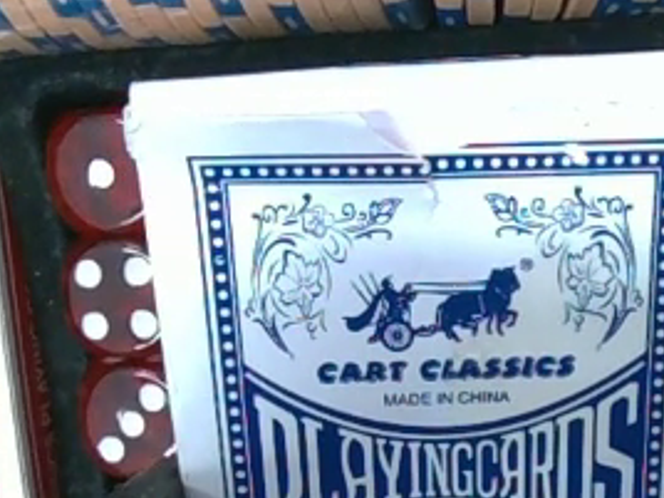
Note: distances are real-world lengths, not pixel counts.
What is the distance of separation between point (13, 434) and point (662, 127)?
10.4 cm

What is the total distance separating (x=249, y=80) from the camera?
119mm

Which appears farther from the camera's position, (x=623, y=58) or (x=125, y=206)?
(x=125, y=206)

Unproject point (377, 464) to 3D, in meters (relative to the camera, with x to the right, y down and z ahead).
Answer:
(0.006, 0.026, 0.128)

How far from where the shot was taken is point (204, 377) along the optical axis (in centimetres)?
12.7

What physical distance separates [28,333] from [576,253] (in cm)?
8.7

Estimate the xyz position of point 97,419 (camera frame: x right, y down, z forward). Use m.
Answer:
(-0.033, 0.025, 0.161)

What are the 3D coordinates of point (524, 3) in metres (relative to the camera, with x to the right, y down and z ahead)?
(0.023, -0.029, 0.126)

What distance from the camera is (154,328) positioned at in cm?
15.6

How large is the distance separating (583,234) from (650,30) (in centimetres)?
3.1

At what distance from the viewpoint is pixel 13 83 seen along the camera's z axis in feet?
0.512

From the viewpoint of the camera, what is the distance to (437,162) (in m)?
0.117

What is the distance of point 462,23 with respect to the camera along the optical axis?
0.135 meters

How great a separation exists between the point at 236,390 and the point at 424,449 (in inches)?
0.91

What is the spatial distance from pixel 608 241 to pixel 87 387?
0.083m

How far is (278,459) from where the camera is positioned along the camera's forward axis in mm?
129

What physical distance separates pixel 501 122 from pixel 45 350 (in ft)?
0.282

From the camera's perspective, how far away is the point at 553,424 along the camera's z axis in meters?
0.124

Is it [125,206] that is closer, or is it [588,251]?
[588,251]

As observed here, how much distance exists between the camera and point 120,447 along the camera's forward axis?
160 millimetres
